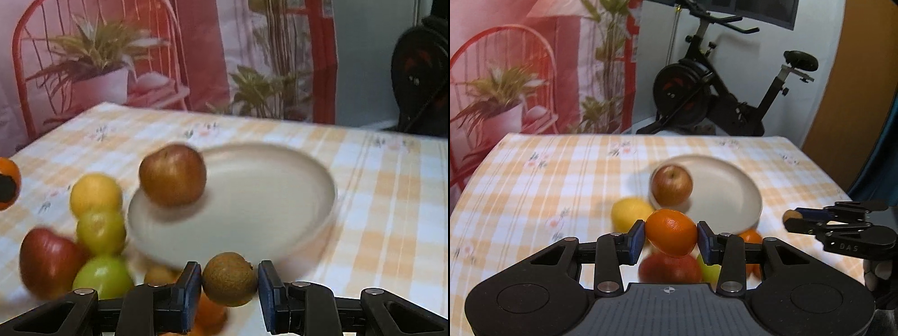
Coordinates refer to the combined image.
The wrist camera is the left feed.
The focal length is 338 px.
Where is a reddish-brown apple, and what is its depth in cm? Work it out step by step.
Pixel: (173, 174)
Endpoints: (139, 180), (206, 171)
Apparent size = sqrt((206 - 139)**2 + (180 - 171)**2) = 68 px
Actual size ~ 6.6 cm
Distance = focal length * actual size / apparent size = 338 * 6.6 / 68 = 32.8 cm
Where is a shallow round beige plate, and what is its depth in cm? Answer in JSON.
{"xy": [281, 209], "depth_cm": 31.6}
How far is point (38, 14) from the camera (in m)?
0.587
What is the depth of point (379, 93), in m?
1.447
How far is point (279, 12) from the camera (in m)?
0.848
